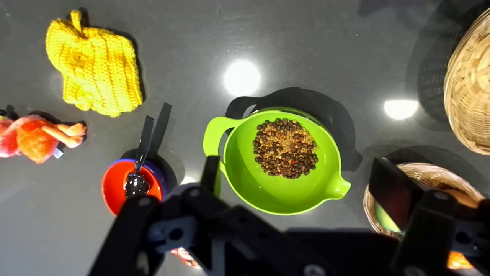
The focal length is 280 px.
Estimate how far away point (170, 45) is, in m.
0.502
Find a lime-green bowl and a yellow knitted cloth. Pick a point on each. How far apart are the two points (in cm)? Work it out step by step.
Lime-green bowl: at (283, 196), depth ≈ 51.6 cm
Yellow knitted cloth: at (90, 54), depth ≈ 50.0 cm
Difference in the image plane ≈ 43.1 cm
Depth difference = 51.6 - 50.0 = 1.6 cm
Distance = sqrt(difference in the image plane^2 + depth difference^2) = sqrt(43.1^2 + 1.6^2) = 43.1 cm
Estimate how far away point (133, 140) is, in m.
0.593
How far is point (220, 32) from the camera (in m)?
0.477
